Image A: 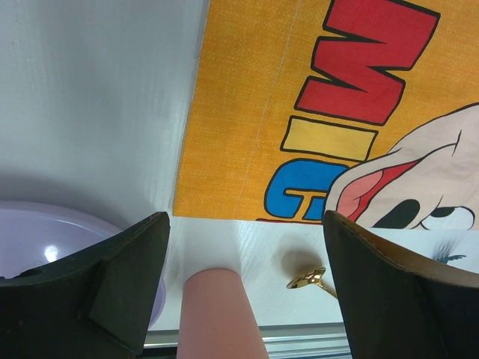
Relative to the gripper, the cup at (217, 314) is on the left.
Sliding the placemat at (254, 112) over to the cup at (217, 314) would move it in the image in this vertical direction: down.
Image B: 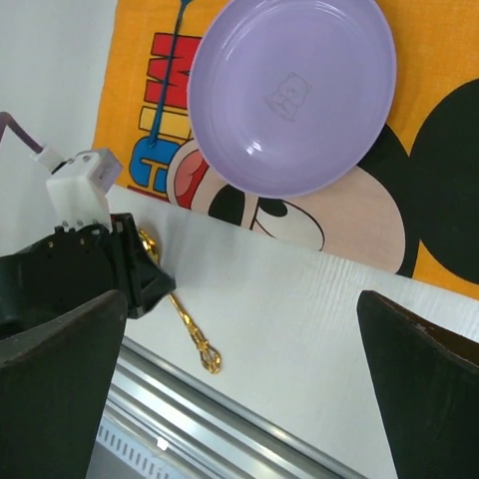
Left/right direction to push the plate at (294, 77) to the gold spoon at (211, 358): left.
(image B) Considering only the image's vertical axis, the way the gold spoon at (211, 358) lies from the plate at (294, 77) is down.
